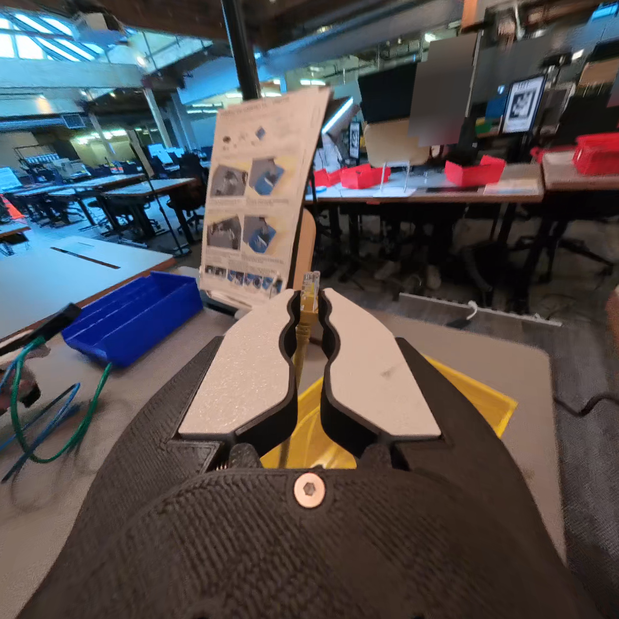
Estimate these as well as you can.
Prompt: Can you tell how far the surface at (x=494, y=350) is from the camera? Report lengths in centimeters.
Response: ~52.0 cm.

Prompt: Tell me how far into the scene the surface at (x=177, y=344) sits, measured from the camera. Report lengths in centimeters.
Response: ~67.9 cm.

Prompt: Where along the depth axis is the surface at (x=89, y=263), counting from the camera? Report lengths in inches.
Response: ~46.7 in.

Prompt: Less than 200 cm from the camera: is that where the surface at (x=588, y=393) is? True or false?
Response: True.

